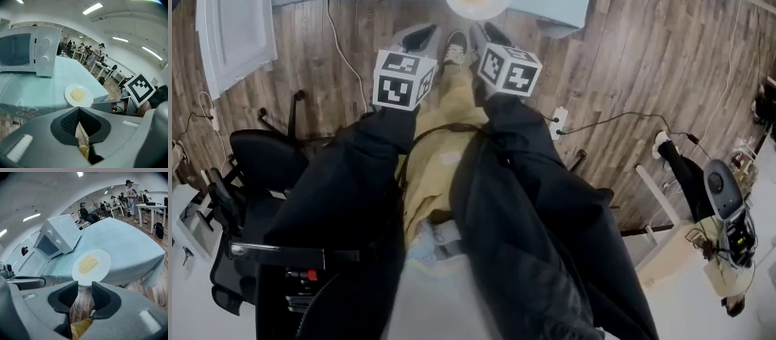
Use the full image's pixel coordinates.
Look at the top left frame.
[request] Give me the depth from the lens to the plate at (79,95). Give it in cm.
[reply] The depth is 24 centimetres.
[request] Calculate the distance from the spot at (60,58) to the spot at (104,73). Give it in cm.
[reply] Somewhere around 394 centimetres.
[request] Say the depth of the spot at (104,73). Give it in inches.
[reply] It's roughly 156 inches from the lens.
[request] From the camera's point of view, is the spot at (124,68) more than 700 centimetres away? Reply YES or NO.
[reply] NO.
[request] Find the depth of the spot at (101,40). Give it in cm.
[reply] Around 347 centimetres.
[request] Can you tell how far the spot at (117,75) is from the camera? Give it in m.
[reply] I'd estimate 3.86 metres.
